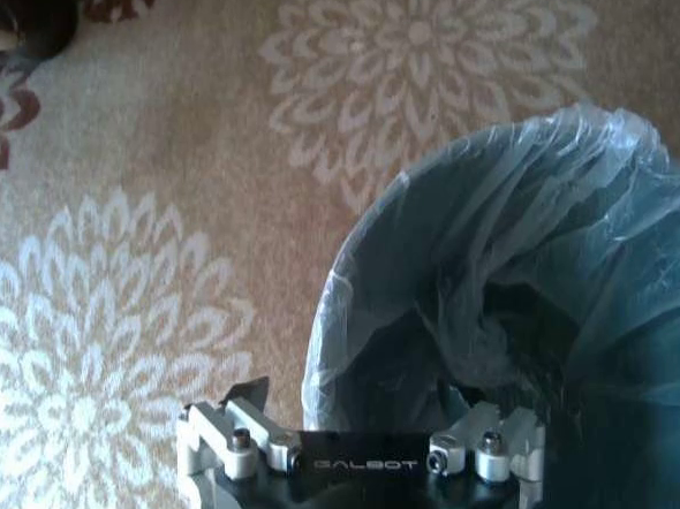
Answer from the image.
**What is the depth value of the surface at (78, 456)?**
16.9 in.

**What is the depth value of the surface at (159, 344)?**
17.8 in.

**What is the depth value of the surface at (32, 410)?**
17.7 in.

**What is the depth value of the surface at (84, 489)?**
16.5 in.

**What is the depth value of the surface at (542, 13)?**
20.1 in.

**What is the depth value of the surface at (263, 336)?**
17.4 in.

